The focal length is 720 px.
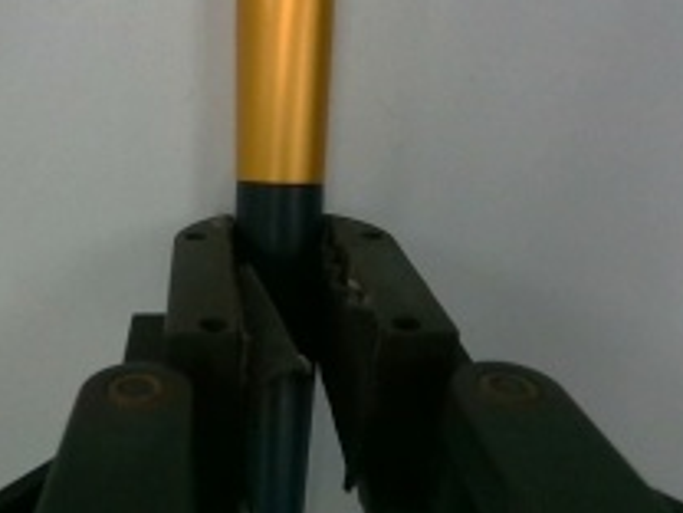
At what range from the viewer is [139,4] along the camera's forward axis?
0.10 metres

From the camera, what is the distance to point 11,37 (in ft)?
0.32

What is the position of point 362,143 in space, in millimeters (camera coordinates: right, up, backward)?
(3, 17, -110)

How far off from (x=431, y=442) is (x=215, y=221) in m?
0.05

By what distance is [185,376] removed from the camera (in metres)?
0.07

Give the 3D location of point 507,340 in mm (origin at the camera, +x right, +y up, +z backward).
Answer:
(25, -13, -119)

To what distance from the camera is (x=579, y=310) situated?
0.12 meters

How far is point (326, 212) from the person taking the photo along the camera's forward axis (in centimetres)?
11.0

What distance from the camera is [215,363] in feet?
0.23

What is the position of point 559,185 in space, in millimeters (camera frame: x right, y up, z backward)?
(33, 11, -116)

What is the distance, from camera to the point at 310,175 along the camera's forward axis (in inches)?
3.46

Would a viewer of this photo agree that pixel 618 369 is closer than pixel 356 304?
No

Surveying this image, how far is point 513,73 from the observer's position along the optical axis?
112mm

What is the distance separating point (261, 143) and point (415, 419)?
1.41 inches

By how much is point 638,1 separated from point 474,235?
43mm

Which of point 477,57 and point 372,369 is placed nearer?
point 372,369

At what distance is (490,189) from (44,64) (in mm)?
70

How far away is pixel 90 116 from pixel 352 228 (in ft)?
0.14

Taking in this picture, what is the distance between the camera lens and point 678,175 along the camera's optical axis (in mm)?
120

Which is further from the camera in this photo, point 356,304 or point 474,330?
point 474,330

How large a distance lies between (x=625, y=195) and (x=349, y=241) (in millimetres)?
52
